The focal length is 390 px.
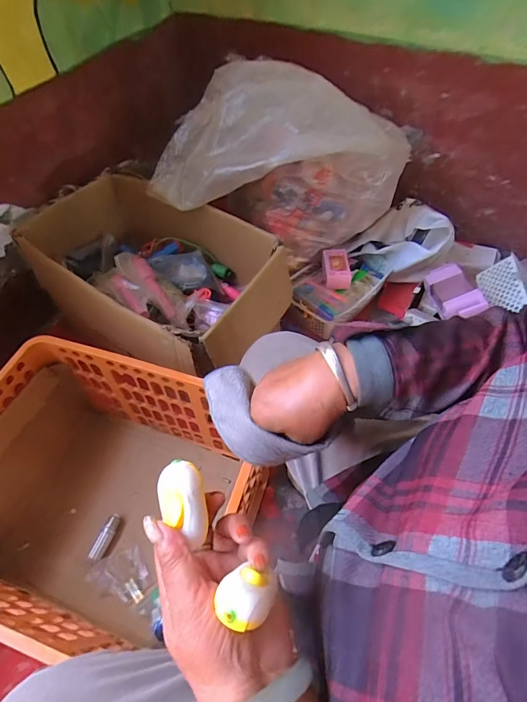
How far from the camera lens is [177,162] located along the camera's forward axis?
3.015 ft

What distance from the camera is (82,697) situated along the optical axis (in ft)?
1.006

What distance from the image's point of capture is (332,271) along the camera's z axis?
3.371ft

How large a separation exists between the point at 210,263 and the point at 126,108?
21.28 inches

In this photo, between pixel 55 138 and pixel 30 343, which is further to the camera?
pixel 55 138

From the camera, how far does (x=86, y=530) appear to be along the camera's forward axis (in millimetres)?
796

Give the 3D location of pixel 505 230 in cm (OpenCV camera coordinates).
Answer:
(70.2, -35.0, 111.9)

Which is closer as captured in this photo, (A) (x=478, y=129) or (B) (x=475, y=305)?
(B) (x=475, y=305)

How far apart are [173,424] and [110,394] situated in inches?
5.74

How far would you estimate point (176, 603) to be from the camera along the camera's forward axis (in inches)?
9.20

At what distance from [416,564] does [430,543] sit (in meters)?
0.014

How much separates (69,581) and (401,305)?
1018 mm

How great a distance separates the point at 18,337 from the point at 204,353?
0.665 meters

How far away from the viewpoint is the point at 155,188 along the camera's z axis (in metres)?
0.917

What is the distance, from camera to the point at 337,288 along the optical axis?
102.7cm

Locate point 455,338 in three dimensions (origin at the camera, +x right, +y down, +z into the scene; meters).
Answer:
(0.162, -0.011, 0.325)

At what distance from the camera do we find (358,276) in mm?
1075

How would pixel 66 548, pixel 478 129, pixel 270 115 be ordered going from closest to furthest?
pixel 66 548
pixel 270 115
pixel 478 129

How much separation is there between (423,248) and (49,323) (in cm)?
104.4

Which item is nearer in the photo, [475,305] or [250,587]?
[250,587]

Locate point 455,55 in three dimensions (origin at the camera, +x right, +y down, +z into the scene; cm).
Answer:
(43.7, -67.0, 87.6)

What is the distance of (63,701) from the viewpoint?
302 mm

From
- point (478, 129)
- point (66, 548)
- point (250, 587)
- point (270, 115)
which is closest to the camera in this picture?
point (250, 587)
